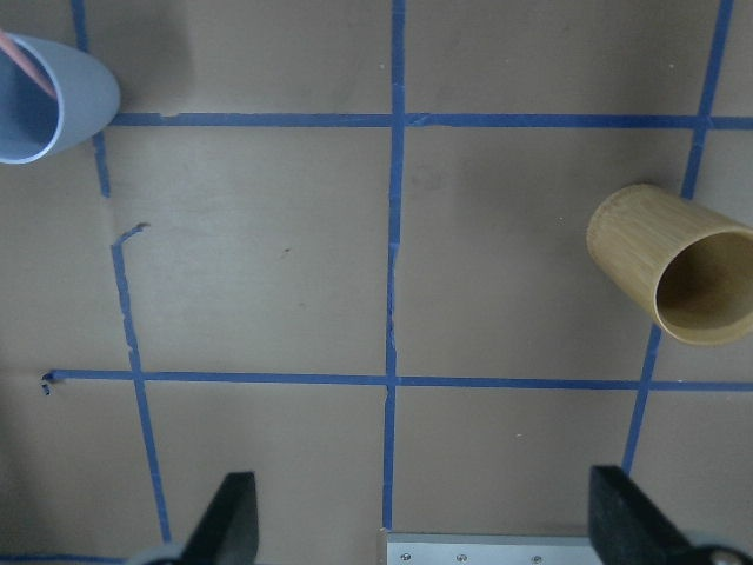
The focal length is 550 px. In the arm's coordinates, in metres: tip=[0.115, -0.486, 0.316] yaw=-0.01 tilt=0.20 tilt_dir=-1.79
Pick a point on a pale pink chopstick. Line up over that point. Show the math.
Pale pink chopstick: at (8, 46)
Going straight down, the gripper lands at: (408, 236)
Gap right in the picture ~ -0.248 m
Gap up in the picture ~ 0.148 m
Picture right, in the arm's axes = (cos(yaw), sin(yaw)) = (cos(-0.01), sin(-0.01)) = (1.000, -0.010)
Picture up, in the arm's axes = (-sin(yaw), cos(yaw)) = (0.010, 1.000)
Move = gap right * picture right + gap up * picture up = -0.248 * (1.000, -0.010) + 0.148 * (0.010, 1.000) = (-0.247, 0.150) m
New position = tip + move = (0.115, -0.486) + (-0.247, 0.150) = (-0.132, -0.336) m
Length of the move = sqrt((-0.247)**2 + 0.150**2) = 0.289 m
Lined up before the move (within 0.02 m)? 0.289 >= 0.02, so no
